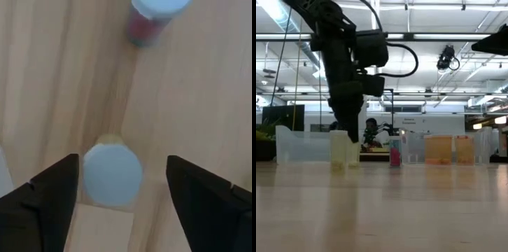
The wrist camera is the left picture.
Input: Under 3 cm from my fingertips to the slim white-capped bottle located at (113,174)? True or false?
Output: True
